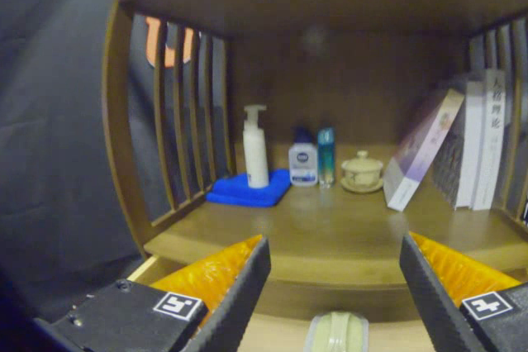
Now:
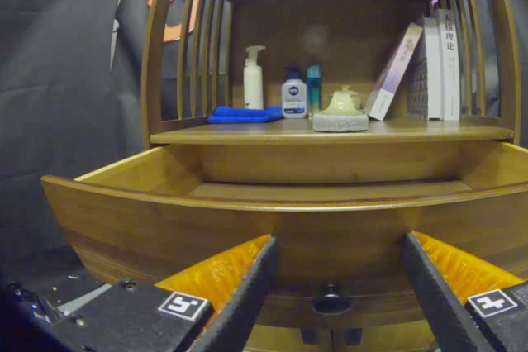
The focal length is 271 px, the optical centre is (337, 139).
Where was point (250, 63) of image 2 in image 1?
[250, 126]
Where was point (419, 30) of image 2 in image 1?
[459, 99]
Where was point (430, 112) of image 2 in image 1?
[459, 200]
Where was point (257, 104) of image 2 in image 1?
[260, 176]
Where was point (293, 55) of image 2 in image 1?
[302, 109]
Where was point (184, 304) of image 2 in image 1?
on the gripper
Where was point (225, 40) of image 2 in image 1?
[220, 90]
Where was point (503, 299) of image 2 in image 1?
on the gripper
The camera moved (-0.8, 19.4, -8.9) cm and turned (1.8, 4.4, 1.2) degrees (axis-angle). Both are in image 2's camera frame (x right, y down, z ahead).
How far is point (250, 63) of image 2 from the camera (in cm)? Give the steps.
In image 1: (250, 126)
Lens distortion: too large to triangulate
Depth ≈ 59.3 cm
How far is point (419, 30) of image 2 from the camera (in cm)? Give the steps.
In image 1: (459, 99)
Lens distortion: too large to triangulate
Depth ≈ 49.7 cm
